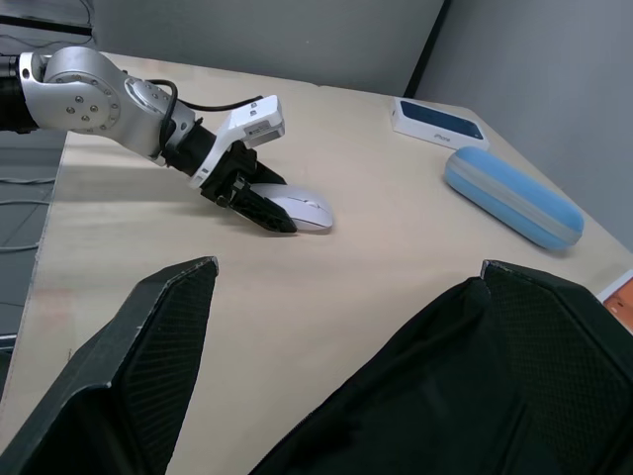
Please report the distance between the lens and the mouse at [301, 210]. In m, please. 0.402 metres
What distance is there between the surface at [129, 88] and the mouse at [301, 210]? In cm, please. 18.9 centimetres
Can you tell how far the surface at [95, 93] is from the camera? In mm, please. 292 millimetres
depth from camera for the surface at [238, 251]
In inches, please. 13.6 inches
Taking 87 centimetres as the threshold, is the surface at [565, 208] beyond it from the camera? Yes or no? no
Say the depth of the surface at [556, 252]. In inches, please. 20.3 inches
